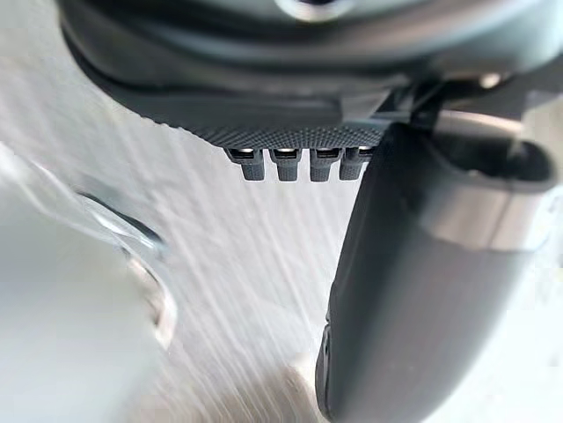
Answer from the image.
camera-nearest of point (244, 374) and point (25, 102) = point (25, 102)
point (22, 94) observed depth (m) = 0.44
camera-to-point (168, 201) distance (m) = 0.57
